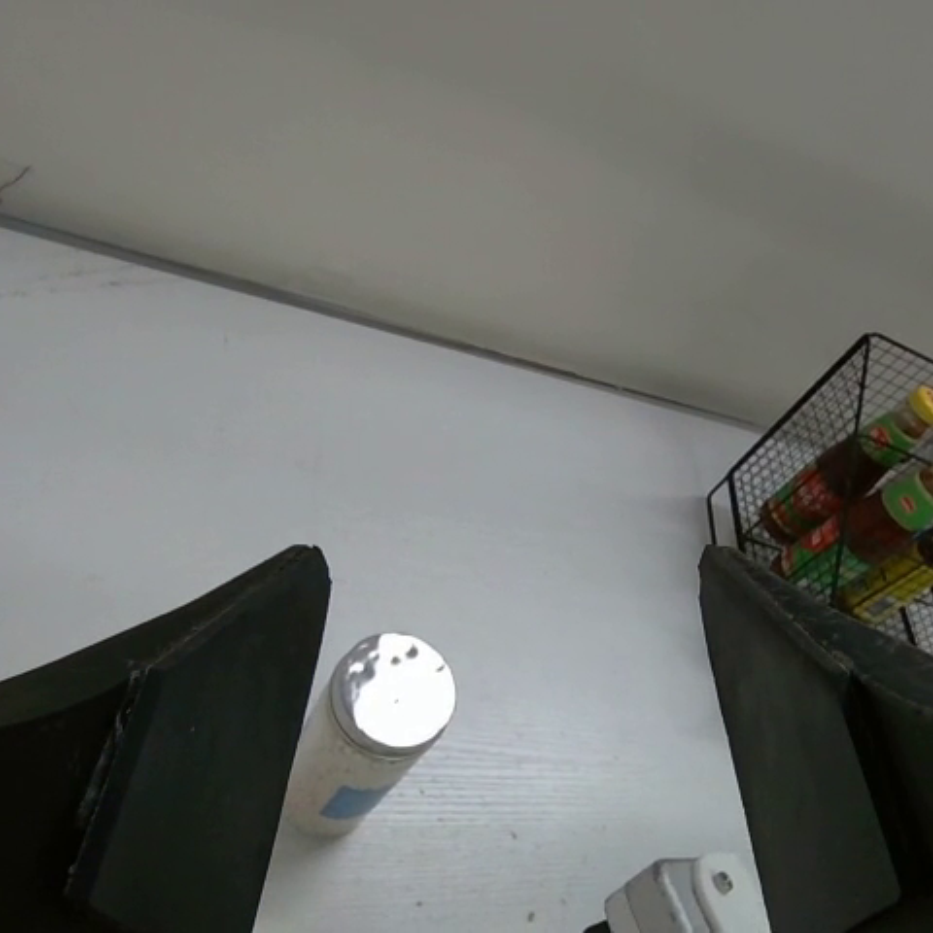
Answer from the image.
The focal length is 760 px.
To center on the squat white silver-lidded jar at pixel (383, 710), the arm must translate left.
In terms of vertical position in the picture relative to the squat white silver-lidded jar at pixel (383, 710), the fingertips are further up.
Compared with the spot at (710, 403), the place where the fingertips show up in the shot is lower.
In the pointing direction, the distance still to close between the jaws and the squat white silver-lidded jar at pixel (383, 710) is 5.1 centimetres.
